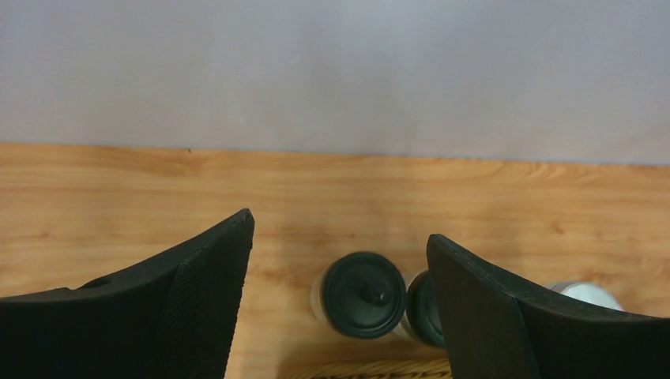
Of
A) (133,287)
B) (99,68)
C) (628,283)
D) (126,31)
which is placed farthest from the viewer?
(628,283)

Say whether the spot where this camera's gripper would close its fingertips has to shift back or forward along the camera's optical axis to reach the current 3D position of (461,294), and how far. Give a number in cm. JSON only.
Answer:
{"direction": "back", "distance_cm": 4.3}

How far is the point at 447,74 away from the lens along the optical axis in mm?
261

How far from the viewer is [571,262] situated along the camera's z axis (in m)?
0.399

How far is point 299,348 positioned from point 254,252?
0.339ft

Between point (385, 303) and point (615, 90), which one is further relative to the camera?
point (615, 90)

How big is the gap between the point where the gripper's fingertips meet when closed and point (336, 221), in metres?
0.219

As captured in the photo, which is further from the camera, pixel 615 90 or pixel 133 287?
pixel 615 90

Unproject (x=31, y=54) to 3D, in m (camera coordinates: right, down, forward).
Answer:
(-0.205, -0.091, 0.223)

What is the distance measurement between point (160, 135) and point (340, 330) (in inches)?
9.97

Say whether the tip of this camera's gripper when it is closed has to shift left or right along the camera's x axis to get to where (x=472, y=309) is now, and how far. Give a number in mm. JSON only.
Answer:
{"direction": "right", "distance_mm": 39}

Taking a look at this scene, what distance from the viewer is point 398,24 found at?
212 mm

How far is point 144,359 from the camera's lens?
6.4cm

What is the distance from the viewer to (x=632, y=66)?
26.0 cm

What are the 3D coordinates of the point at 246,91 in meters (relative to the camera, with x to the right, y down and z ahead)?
(-0.076, -0.081, 0.272)

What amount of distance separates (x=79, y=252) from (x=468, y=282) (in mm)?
360

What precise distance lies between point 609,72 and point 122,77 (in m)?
0.373

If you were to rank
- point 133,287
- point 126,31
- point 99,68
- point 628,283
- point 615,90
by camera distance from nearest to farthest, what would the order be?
point 133,287 < point 126,31 < point 99,68 < point 615,90 < point 628,283

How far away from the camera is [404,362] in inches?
11.08

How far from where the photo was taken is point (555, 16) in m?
0.210

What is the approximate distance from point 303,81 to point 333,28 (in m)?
0.059

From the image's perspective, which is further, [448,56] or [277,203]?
[277,203]

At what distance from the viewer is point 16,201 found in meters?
0.322

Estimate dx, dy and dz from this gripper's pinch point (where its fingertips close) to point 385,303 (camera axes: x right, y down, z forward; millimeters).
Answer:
(33, 61, 94)

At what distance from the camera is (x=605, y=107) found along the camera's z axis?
0.316 meters

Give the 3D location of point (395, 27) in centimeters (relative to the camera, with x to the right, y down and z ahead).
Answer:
(3.4, -10.4, 21.3)

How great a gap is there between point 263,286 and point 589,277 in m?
0.374
